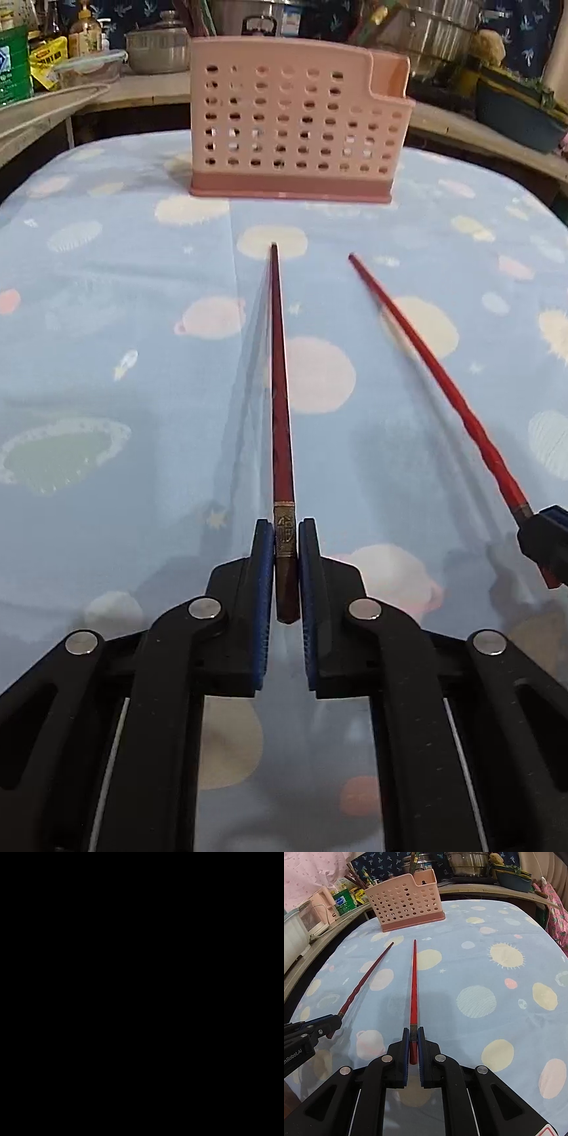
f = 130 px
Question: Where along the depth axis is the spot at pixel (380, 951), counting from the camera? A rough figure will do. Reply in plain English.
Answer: The camera is separated from the spot at pixel (380, 951) by 0.28 m.

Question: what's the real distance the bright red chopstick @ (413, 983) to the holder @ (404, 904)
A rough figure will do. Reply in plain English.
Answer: distance from the bright red chopstick @ (413, 983) to the holder @ (404, 904) is roughly 0.24 m

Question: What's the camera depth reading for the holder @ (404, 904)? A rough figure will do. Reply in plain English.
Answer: From where the picture was taken, the holder @ (404, 904) is about 0.28 m away.

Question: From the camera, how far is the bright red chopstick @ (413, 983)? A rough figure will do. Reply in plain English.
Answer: The distance from the camera to the bright red chopstick @ (413, 983) is 0.17 m.

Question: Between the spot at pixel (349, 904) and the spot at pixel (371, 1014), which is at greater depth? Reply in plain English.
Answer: Comparing how far the spot at pixel (349, 904) and the spot at pixel (371, 1014) are from the camera, the farther is the spot at pixel (349, 904).

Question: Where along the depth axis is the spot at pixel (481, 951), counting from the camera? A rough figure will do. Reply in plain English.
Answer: From where the picture was taken, the spot at pixel (481, 951) is about 0.20 m away.

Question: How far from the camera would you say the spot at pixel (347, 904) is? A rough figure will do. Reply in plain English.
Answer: The spot at pixel (347, 904) lies at roughly 0.59 m from the camera.

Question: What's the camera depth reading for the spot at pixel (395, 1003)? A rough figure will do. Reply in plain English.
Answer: The estimated depth of the spot at pixel (395, 1003) from the camera is 0.18 m.

